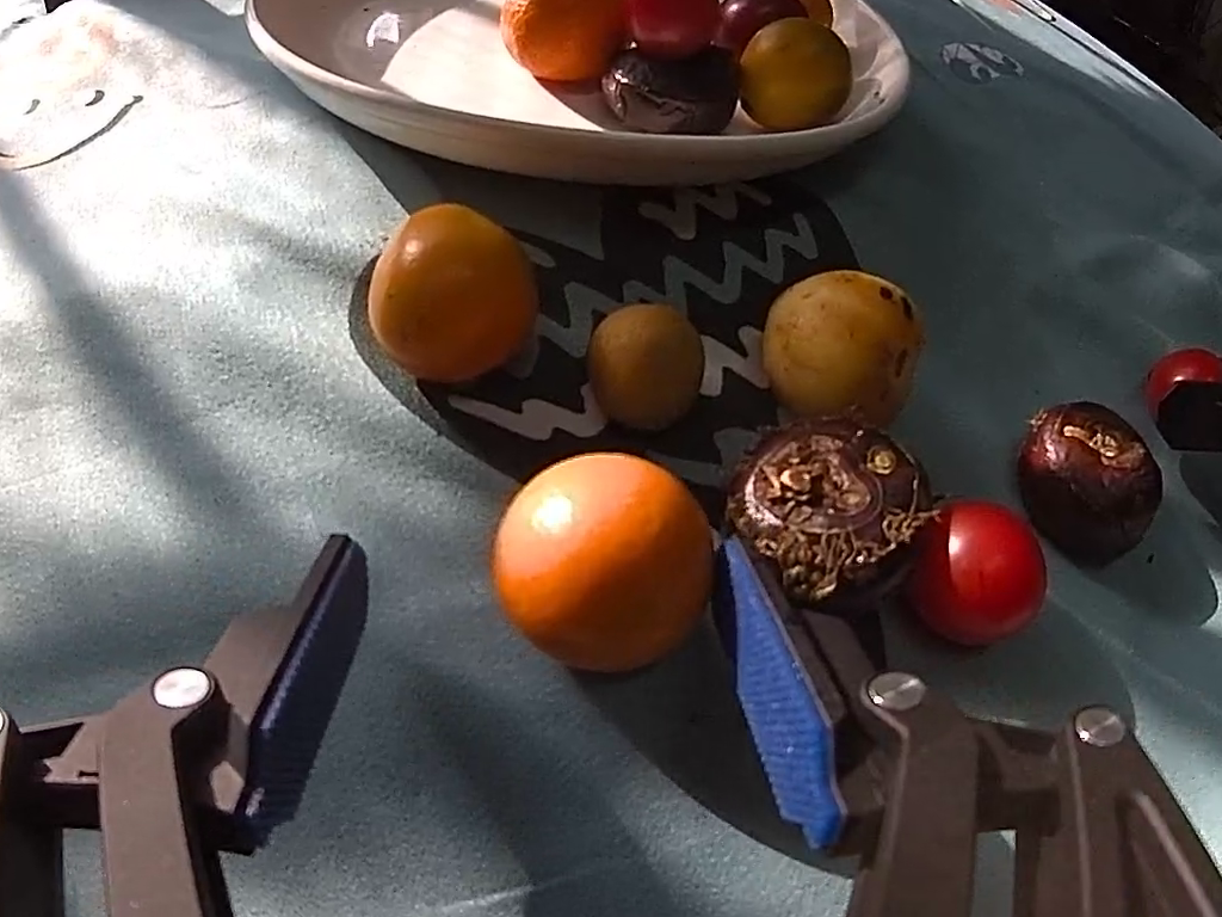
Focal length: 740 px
Q: Is the orange fruit @ (454, 288) more than 0.6 in in width? Write 1 for yes and 0 for no.
A: 1
Q: At what distance from the camera does the white plate appear? I need it in inches. Round it.
A: roughly 11 in
Q: Estimate the distance from the camera to the orange fruit @ (454, 288). I need it in inches. Round it.
A: roughly 6 in
